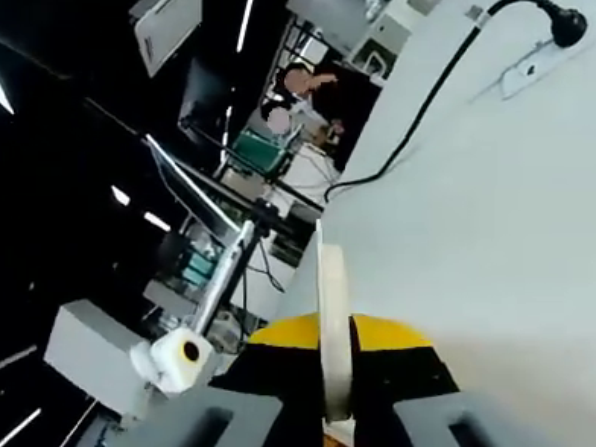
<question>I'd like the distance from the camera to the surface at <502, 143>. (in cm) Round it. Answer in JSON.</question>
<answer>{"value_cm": 20}</answer>
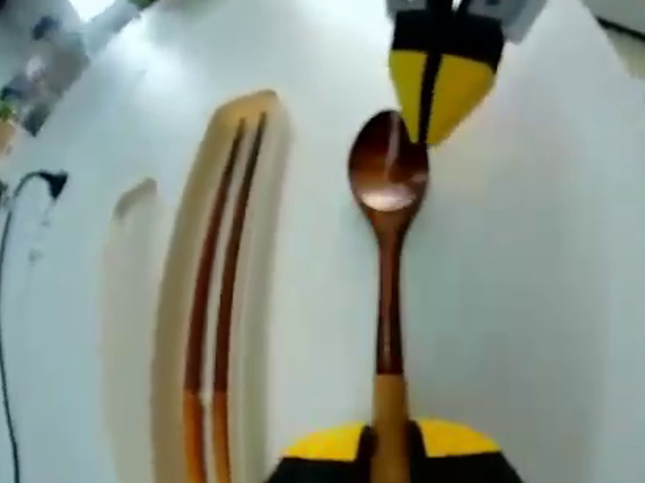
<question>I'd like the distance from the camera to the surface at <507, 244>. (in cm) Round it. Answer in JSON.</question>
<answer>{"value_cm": 13}</answer>
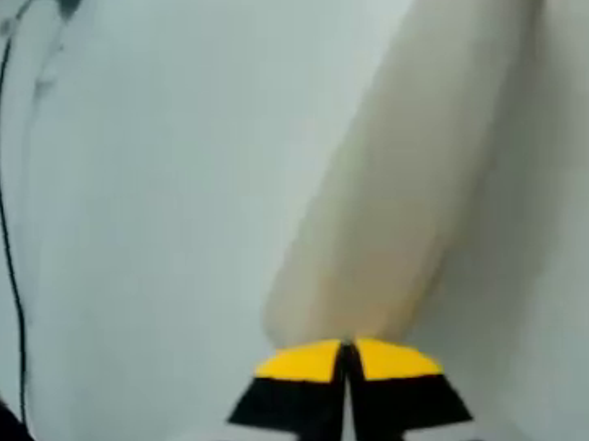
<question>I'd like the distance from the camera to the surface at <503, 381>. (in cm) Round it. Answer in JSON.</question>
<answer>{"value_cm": 13}</answer>
